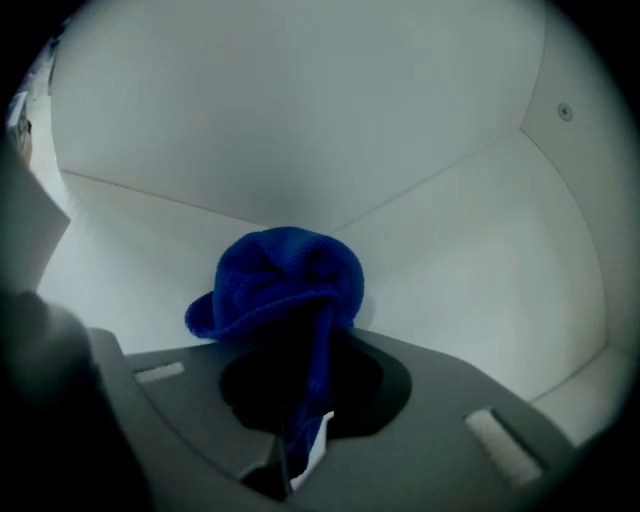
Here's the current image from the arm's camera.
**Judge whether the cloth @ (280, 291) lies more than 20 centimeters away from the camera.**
no

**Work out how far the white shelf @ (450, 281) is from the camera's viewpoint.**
Its depth is about 10.7 centimeters.

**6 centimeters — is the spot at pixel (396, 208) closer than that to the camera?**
no

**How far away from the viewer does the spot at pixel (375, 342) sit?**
It's about 7.2 centimeters away.

